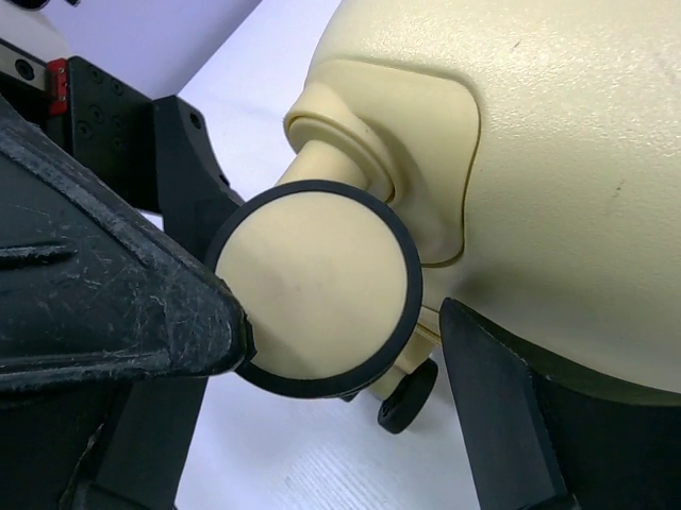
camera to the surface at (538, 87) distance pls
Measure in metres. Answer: 0.10
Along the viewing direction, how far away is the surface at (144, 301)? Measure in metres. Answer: 0.06
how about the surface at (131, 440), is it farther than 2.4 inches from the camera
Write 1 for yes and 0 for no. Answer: 1
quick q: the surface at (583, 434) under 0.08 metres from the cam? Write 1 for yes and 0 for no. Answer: 1
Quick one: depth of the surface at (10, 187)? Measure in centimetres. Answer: 7
